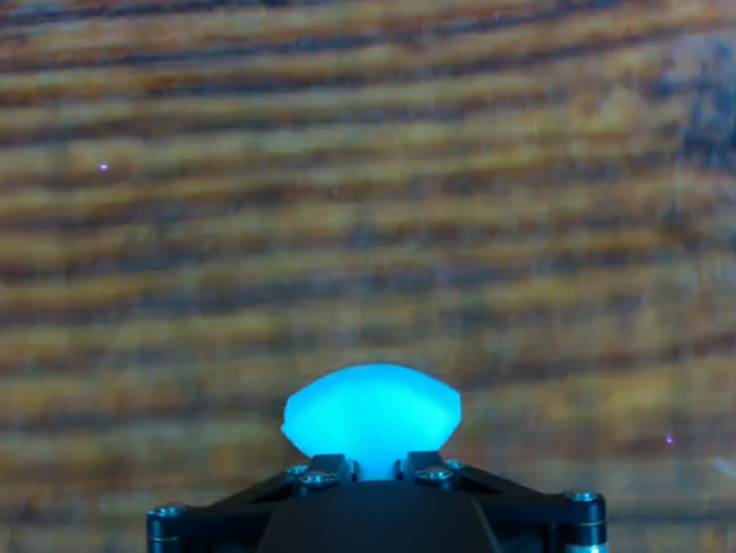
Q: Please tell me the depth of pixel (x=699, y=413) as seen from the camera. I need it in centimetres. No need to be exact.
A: 28 centimetres
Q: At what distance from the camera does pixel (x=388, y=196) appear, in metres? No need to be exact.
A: 0.28 metres
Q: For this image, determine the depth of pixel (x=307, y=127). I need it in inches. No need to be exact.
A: 11 inches
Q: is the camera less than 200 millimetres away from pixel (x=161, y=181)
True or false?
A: False
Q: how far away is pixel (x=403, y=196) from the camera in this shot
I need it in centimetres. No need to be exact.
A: 28 centimetres
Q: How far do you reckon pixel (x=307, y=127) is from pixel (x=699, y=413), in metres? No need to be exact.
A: 0.19 metres
